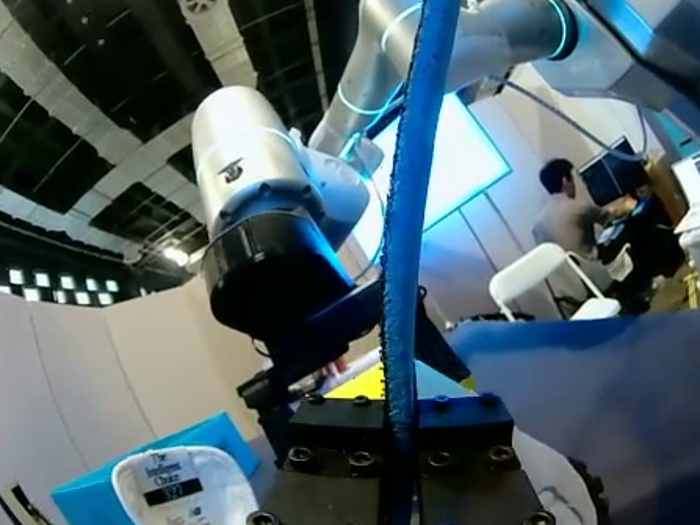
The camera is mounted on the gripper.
Need to know the nearer one: the point at (445, 171) or the point at (505, 143).
the point at (445, 171)
How far apart are the point at (445, 171) and the point at (505, 143) in real space, point to point in cm?
84 centimetres
Distance between the point at (279, 33) and the point at (514, 143) please
I need it in cm.
318 centimetres
Tell me the distance from the viewpoint to the point at (279, 33). I need it in cm.
338 centimetres
Compute the depth difference, the point at (362, 257) minus the point at (431, 195). I need it in cm.
57 centimetres
Which is further into the scene, the point at (514, 143) or the point at (553, 85)?
the point at (514, 143)
